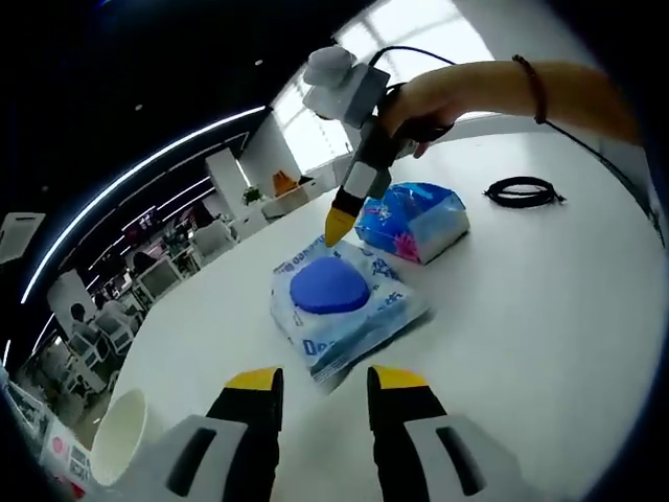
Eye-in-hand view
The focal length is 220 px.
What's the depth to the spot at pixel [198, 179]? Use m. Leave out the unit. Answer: 4.874
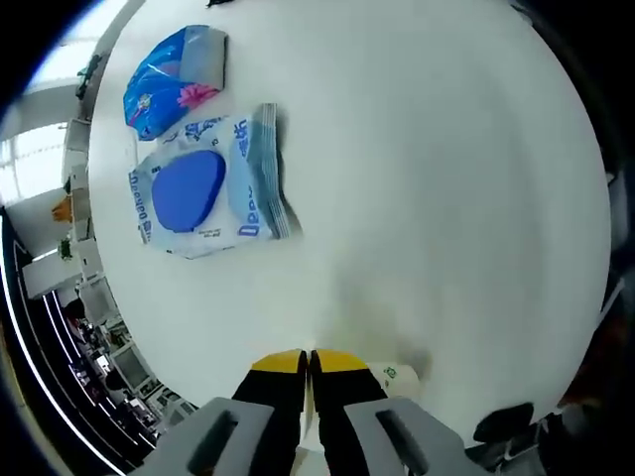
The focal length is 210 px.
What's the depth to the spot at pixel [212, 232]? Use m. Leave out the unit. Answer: 0.166
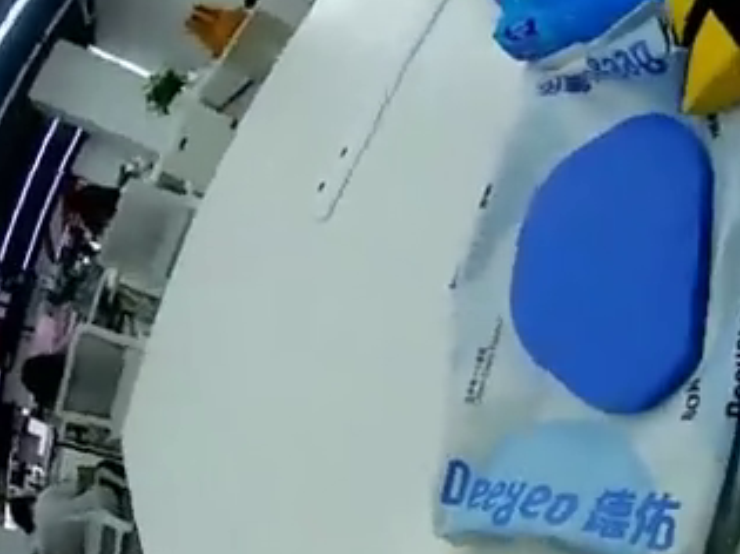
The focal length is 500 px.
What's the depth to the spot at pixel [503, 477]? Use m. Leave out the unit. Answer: 0.165
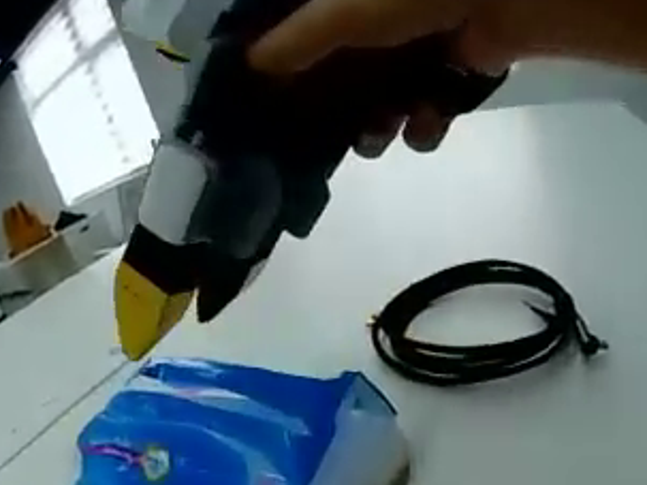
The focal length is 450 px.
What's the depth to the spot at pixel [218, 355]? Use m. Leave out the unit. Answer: 0.336
